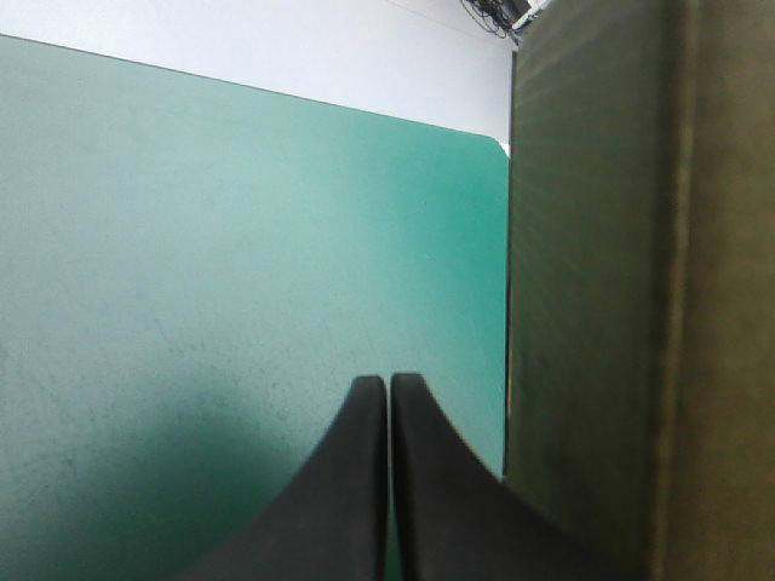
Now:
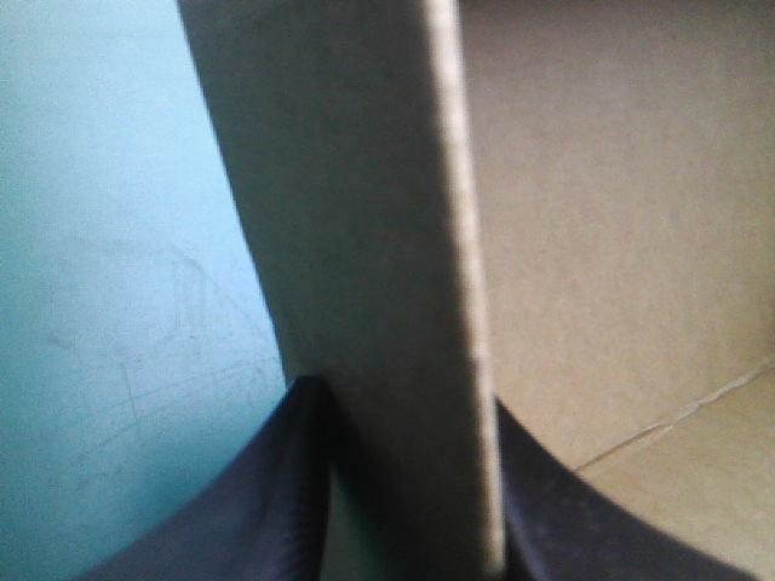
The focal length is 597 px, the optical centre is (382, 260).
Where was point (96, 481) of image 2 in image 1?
out of view
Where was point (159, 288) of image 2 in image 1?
out of view
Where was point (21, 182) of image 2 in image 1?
out of view
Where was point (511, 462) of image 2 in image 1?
on the gripper
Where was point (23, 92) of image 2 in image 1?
out of view
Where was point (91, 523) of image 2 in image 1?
out of view
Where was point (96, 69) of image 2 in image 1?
out of view
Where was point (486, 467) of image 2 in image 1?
moved
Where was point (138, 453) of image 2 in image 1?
out of view
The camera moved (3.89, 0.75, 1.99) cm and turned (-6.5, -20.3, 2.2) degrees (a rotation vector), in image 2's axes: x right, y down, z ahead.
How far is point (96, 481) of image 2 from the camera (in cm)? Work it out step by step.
Same point in image 1: out of view, so can't triangulate
Estimated depth ~ 32.4 cm
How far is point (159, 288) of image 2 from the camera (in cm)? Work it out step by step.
Same point in image 1: out of view, so can't triangulate
Estimated depth ~ 38.2 cm
